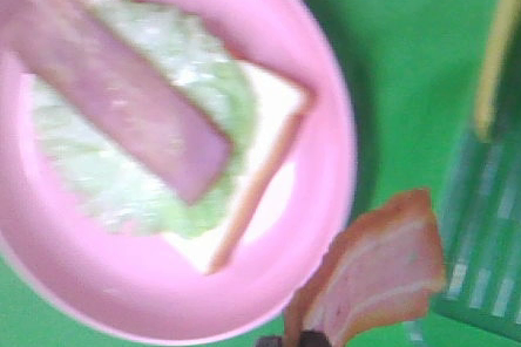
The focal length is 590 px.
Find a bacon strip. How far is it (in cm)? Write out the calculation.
Pixel: (110, 82)
Endpoints: (21, 6), (217, 176)
Apparent span = √((217 − 21)² + (176 − 6)²) = 259 px
True span ≈ 12.8 cm
Distance from the camera = focal length × true span / apparent span = 590 × 12.8 / 259 = 29.2 cm
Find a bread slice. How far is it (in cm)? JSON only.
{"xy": [283, 100], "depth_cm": 27.1}
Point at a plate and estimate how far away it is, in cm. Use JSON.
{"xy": [126, 286], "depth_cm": 32.2}
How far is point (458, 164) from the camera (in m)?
0.277
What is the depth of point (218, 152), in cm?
27.5
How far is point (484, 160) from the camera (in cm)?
27.4
